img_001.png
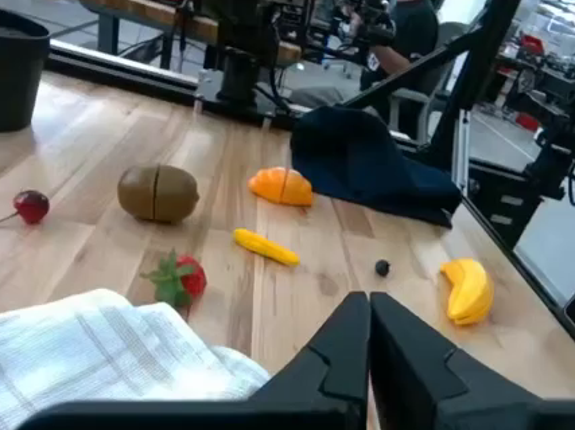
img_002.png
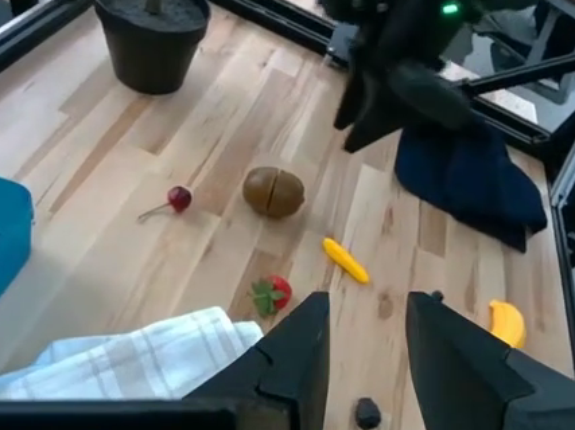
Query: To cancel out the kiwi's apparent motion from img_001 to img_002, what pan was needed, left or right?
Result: right
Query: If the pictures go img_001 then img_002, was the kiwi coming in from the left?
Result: yes
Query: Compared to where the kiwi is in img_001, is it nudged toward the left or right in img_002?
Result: right
